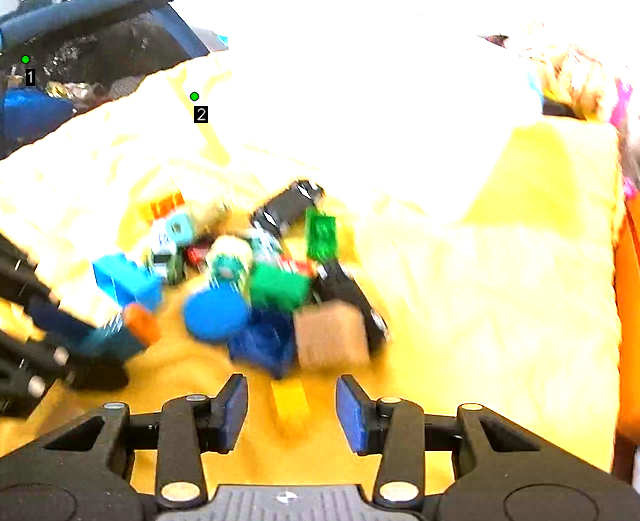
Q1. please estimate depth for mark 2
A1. ~409mm

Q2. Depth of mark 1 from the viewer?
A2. ~355mm

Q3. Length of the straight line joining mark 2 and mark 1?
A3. ~293mm

